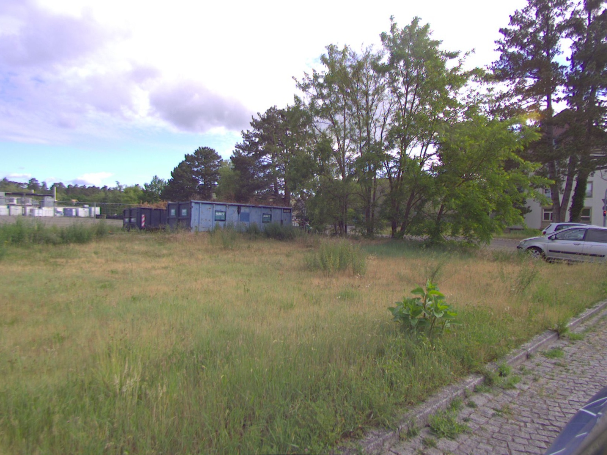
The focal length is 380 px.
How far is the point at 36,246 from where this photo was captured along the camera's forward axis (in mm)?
11194

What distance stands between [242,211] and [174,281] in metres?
11.6

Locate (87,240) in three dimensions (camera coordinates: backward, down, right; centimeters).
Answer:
(-1275, 44, -745)

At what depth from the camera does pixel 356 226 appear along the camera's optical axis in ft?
59.9

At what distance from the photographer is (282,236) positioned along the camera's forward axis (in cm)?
1813

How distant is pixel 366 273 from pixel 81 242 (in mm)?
9704

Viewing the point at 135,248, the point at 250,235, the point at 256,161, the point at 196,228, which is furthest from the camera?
the point at 256,161

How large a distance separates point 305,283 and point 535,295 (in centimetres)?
439

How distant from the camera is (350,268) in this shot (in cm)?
956

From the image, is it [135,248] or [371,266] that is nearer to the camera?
[371,266]

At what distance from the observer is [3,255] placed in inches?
365

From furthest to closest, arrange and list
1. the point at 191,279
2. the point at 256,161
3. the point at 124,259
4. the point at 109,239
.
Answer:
the point at 256,161, the point at 109,239, the point at 124,259, the point at 191,279

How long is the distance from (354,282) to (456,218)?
8.93m

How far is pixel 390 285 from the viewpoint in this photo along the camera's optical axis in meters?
8.17

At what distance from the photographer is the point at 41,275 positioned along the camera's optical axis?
7542mm

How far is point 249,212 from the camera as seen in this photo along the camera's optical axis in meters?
19.6

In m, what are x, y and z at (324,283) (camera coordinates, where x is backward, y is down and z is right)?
(-8.24, 1.18, 0.45)

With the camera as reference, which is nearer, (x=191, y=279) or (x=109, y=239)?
(x=191, y=279)

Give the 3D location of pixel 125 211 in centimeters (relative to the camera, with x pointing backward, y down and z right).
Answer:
(-2394, -101, -1150)

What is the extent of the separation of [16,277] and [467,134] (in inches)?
674

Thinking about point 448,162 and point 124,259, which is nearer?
point 124,259

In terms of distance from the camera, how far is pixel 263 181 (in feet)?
177

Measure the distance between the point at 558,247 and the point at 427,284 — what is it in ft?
27.6
